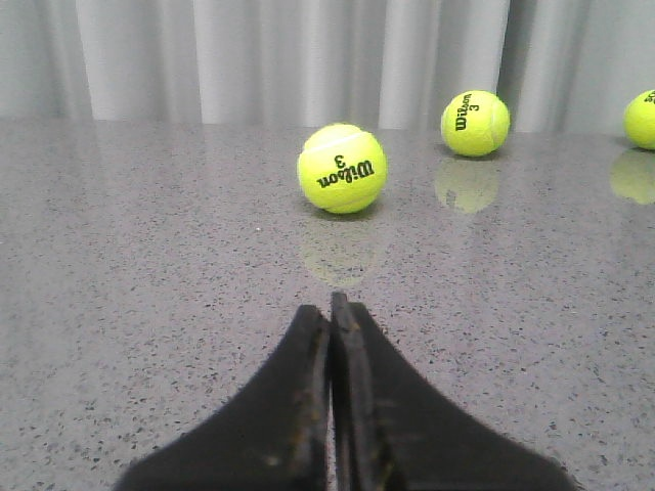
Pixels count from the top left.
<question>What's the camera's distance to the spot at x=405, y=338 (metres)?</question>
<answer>The camera is 0.251 metres from the spot at x=405, y=338.</answer>
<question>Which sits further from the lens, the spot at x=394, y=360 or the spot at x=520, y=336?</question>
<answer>It's the spot at x=520, y=336.</answer>
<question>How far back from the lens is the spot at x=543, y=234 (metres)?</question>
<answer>It's roughly 0.362 metres from the lens.</answer>
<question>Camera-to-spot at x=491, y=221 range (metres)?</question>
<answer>The depth is 0.385 metres.</answer>
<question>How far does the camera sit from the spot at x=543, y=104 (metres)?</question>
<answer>0.641 metres or so.</answer>
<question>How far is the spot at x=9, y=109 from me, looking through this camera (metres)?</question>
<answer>Depth: 0.685 metres.</answer>
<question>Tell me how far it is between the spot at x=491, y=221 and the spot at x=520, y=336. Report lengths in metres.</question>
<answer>Around 0.145 metres, point to point.</answer>
